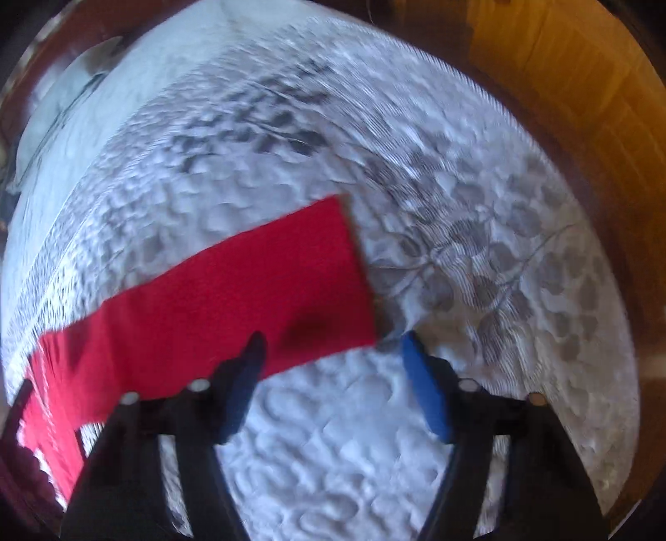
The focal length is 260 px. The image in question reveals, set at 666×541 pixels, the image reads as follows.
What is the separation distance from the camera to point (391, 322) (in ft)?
0.374

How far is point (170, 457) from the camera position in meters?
0.113

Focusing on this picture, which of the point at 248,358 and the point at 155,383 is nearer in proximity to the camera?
the point at 248,358

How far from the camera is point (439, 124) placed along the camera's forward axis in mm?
137

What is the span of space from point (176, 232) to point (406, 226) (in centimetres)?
14.4

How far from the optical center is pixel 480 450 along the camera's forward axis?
44 millimetres

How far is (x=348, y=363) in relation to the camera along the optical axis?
0.113m

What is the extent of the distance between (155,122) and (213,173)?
16.3cm

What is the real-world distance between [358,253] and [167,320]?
0.401ft

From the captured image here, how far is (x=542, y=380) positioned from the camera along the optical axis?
0.302ft

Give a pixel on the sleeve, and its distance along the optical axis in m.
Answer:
(233,291), 0.130 m

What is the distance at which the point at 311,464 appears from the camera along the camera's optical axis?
0.104 meters

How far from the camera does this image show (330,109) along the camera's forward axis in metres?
0.152

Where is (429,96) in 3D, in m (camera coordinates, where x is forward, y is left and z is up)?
(0.145, -0.070, 0.130)

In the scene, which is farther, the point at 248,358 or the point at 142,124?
the point at 142,124

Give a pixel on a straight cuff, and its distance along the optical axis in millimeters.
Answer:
(354, 266), 123 millimeters

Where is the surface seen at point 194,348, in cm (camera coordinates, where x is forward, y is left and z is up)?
(12.7, 8.0, -4.3)

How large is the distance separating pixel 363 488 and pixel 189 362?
11.9 cm

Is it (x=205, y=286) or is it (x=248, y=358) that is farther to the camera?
(x=205, y=286)
